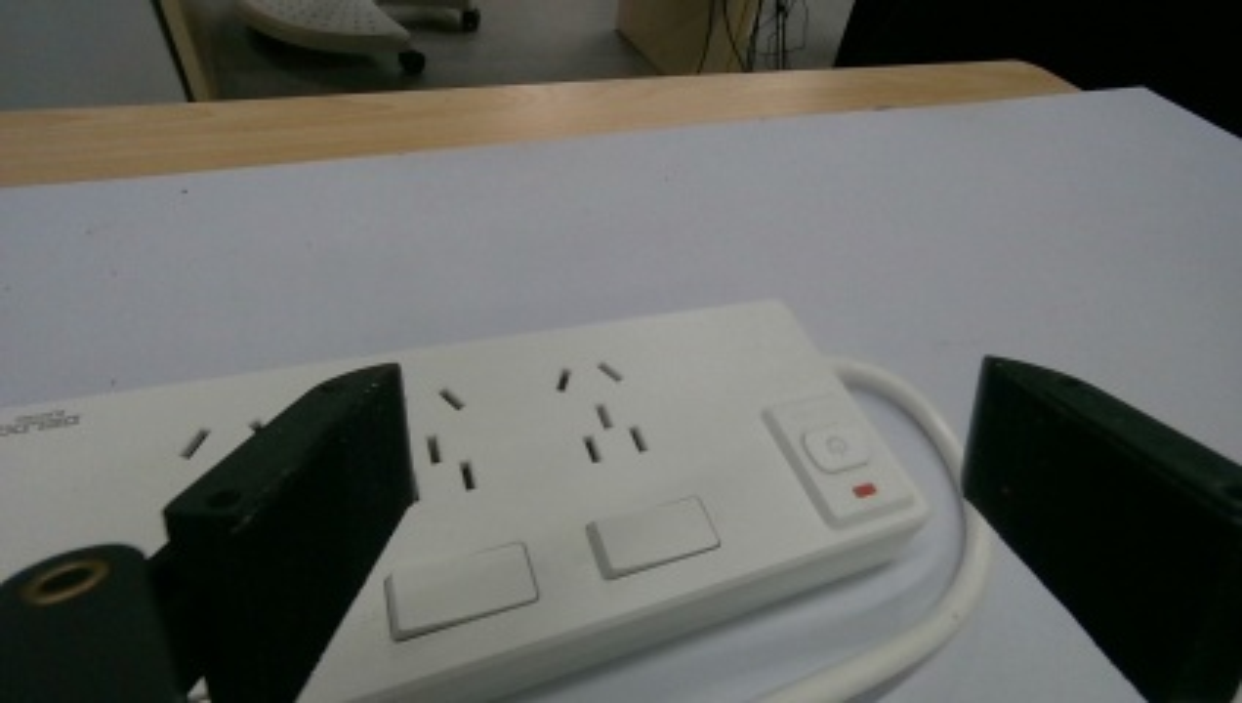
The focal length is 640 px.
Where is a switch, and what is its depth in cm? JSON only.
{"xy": [449, 593], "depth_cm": 13.0}
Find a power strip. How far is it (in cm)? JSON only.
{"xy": [660, 478], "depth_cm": 15.8}
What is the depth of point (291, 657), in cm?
6.8
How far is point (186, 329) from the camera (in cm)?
19.5
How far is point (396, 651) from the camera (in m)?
0.12
